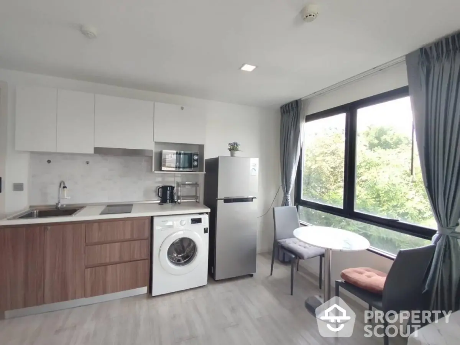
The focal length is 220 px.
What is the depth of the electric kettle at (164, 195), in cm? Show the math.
Endpoints: (165, 185), (165, 203)
Actual span ~ 24.9 cm
Apparent span = 203 - 185 = 18 px
Distance = focal length * actual span / apparent span = 220 * 24.9 / 18 = 304.3 cm
